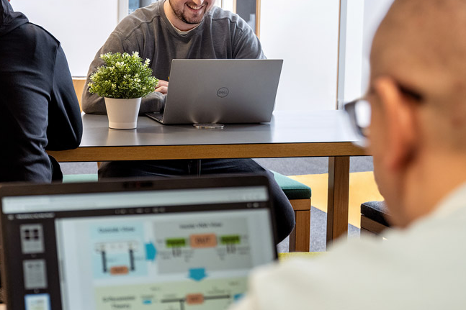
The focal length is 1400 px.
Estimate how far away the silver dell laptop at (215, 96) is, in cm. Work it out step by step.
Edges: (148, 114), (272, 114)
True span ≈ 32.2 cm
Apparent span = 272 - 148 = 124 px
Depth = focal length · true span / apparent span = 1400 · 32.2 / 124 = 363.5 cm
